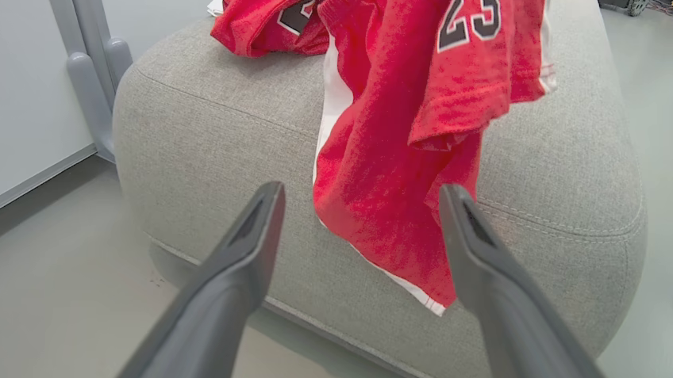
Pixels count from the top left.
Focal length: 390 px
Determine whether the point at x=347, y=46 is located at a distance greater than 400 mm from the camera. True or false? False
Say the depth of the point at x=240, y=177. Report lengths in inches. 14.3
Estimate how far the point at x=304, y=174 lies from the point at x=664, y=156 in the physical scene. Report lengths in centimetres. 114.1
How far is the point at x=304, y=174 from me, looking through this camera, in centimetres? 33.7
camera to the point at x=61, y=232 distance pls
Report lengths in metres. 0.639
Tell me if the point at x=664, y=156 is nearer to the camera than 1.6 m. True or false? True
